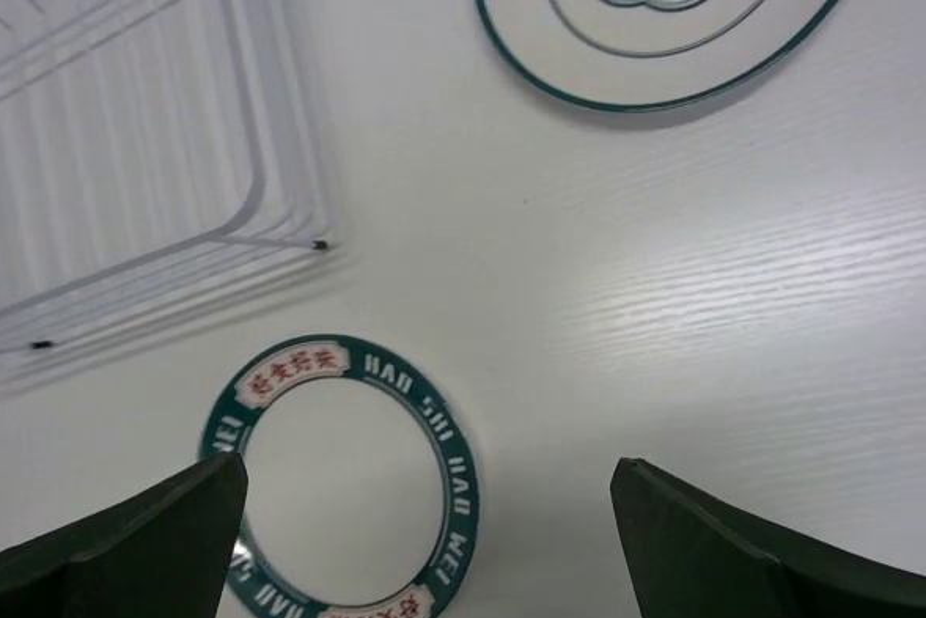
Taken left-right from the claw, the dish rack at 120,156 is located 20.7 cm to the left.
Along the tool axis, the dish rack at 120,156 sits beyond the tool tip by 31.1 cm.
